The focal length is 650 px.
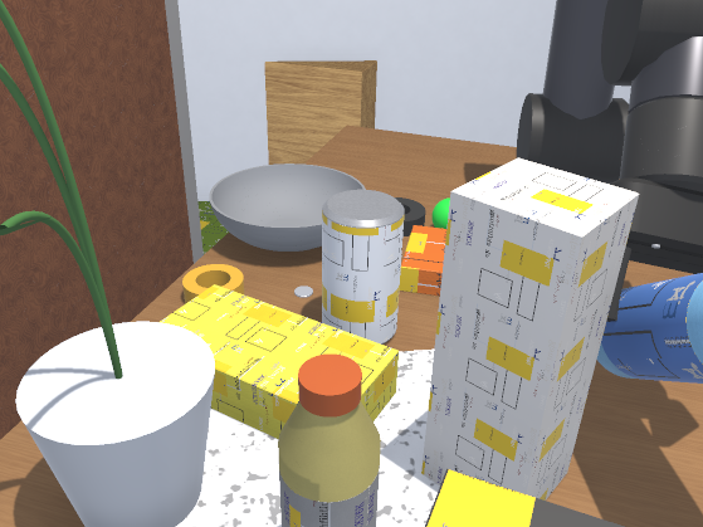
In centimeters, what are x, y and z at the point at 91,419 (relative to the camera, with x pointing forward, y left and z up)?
(34.1, 13.5, -8.1)

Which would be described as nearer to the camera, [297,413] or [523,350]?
[297,413]

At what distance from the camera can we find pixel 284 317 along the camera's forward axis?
51.6 centimetres

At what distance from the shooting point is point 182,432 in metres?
0.352

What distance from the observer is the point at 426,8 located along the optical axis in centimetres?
268.7

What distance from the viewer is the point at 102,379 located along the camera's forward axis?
368 millimetres

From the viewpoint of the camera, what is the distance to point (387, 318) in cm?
54.3

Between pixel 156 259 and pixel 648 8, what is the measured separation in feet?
3.237

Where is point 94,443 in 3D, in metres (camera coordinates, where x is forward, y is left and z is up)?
(0.327, 0.127, -0.089)

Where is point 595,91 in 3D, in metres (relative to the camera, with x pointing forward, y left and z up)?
(0.622, -0.237, 0.167)

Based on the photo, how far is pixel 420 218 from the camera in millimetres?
733

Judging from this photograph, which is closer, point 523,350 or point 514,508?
point 514,508

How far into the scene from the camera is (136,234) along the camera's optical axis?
1.131 m

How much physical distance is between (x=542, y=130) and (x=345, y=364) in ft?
1.360

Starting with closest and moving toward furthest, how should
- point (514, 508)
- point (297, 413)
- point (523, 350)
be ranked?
point (514, 508)
point (297, 413)
point (523, 350)

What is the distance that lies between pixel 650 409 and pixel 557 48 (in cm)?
34.9

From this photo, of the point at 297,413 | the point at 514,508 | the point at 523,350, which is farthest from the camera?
the point at 523,350

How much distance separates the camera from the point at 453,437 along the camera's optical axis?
0.400 meters

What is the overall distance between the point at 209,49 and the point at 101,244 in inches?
71.37

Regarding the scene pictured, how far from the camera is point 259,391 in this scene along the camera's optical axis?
447mm

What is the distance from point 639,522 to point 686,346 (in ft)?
0.467

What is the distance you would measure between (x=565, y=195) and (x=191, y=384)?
8.92 inches
